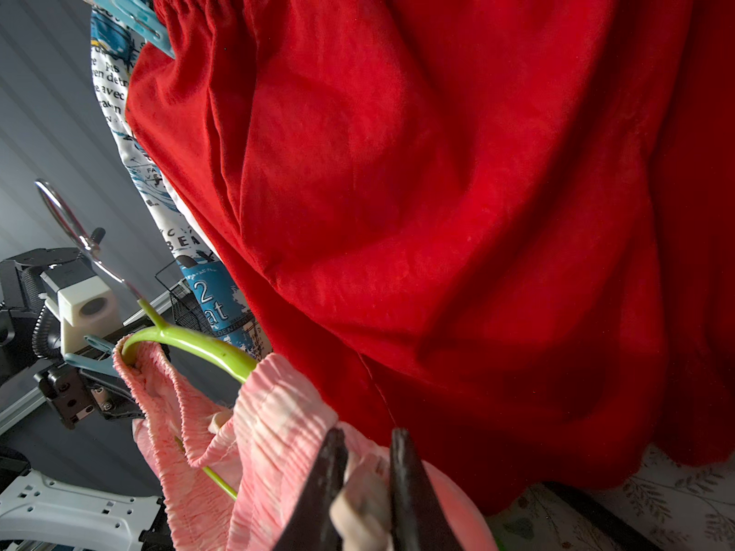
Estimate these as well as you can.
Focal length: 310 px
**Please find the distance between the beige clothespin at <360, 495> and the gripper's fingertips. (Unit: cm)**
2.9 centimeters

